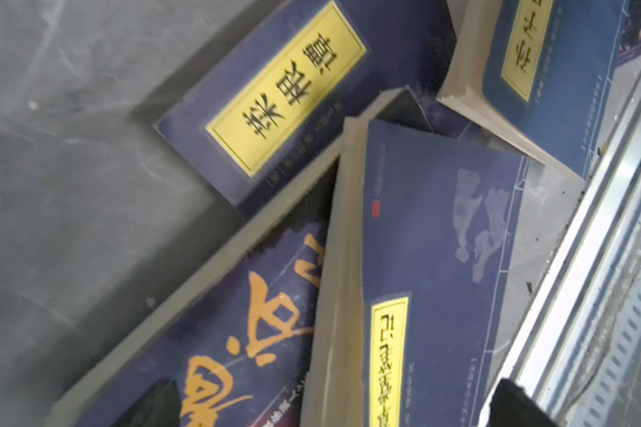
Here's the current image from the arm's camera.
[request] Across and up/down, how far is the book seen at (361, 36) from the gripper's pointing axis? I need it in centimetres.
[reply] It's 1.5 cm to the right and 6.7 cm up.
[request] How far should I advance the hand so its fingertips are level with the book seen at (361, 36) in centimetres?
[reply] Roughly 15.2 cm ahead of the tips.
